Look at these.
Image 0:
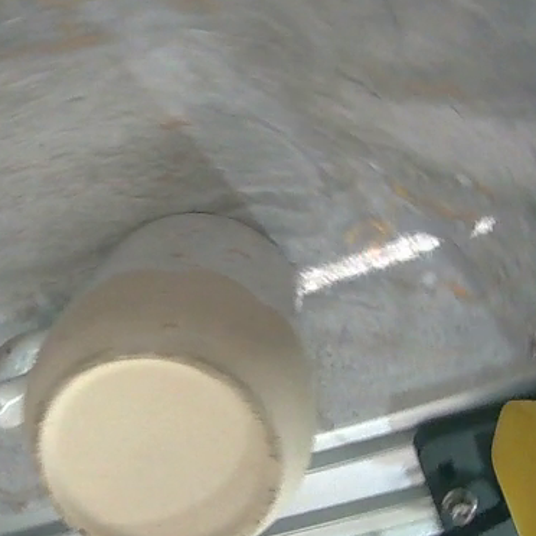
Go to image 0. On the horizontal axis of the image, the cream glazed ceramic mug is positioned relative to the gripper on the left.
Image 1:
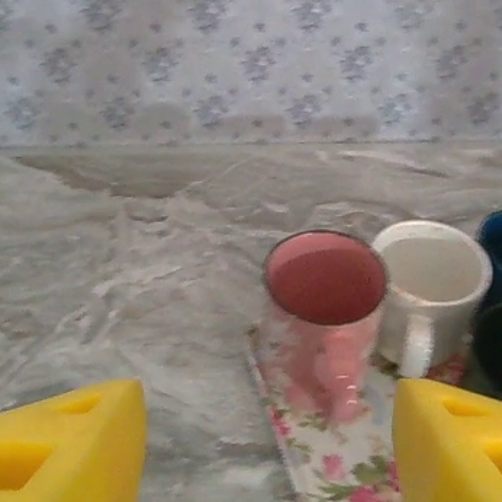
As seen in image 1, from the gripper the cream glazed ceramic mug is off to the right.
